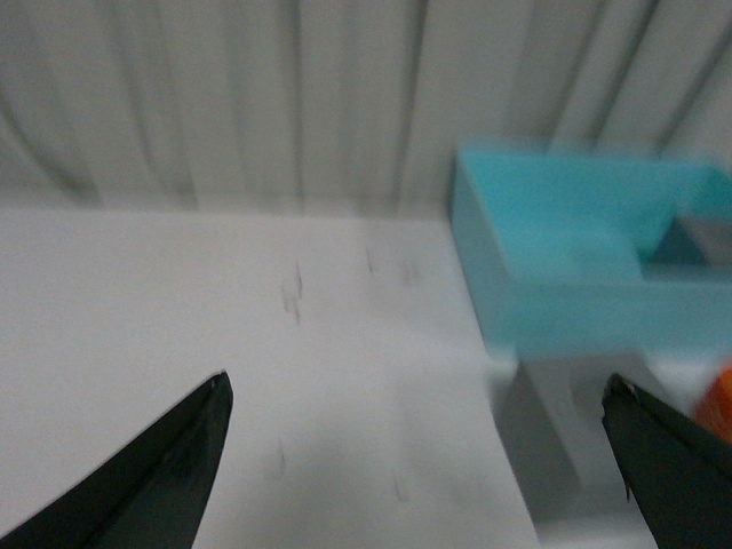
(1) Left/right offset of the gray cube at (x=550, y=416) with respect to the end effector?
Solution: 0.104 meters to the right.
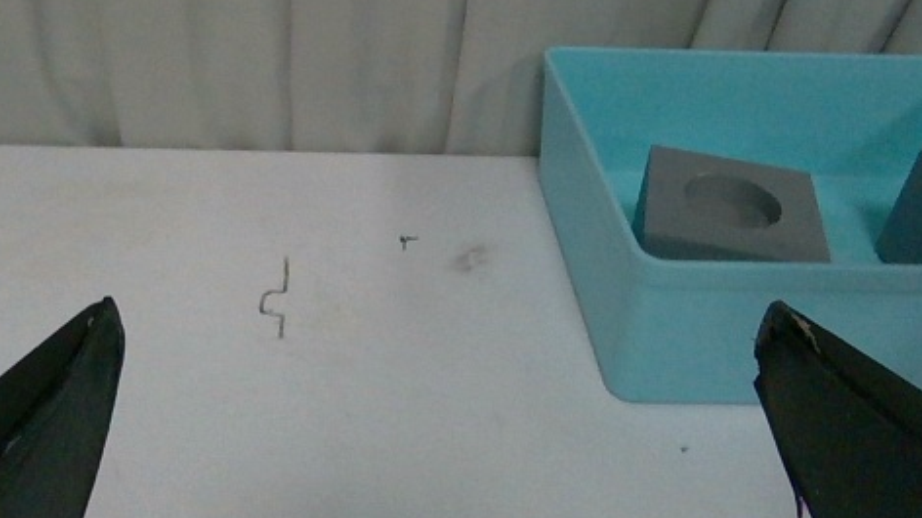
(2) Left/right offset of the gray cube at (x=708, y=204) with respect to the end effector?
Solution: 0.191 meters to the right.
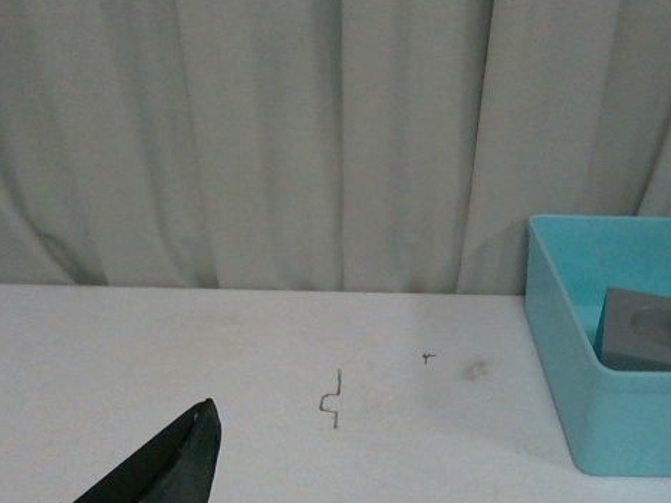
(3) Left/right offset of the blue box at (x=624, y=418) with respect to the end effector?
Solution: 0.146 meters to the right.
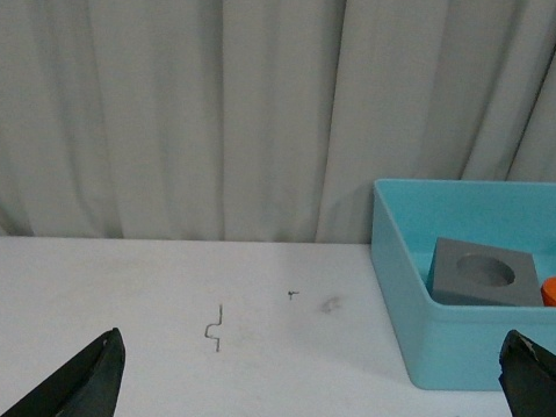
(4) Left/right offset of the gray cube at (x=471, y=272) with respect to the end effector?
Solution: 0.191 meters to the right.
